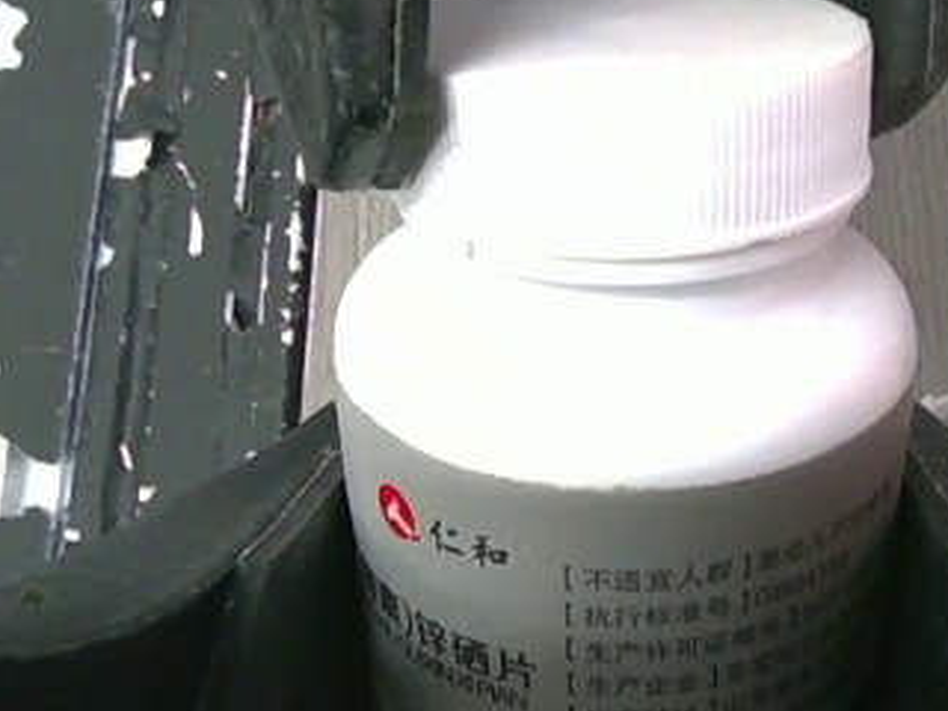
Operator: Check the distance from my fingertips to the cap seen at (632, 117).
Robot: 0.073 m
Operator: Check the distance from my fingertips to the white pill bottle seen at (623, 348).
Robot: 0.064 m
